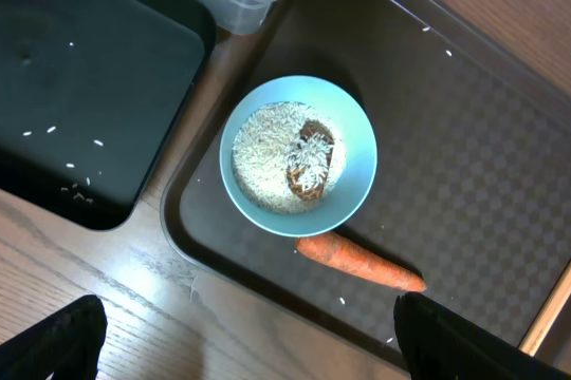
[INFO] the light-blue bowl at pixel column 308, row 90 horizontal side vs hand: right
[INFO] the carrot at pixel column 327, row 248 forward separation from fingertips along the tool axis (inches): 6.4
[INFO] the black tray at pixel column 471, row 214 left-right relation to gripper: right
[INFO] L/R of the carrot at pixel column 327, row 248 w.r.t. gripper: right
[INFO] Image up/down needed from the tool axis for the light-blue bowl at pixel column 308, row 90: up
[INFO] the black tray at pixel column 471, row 214 approach-axis distance ahead of gripper (inches): 8.4
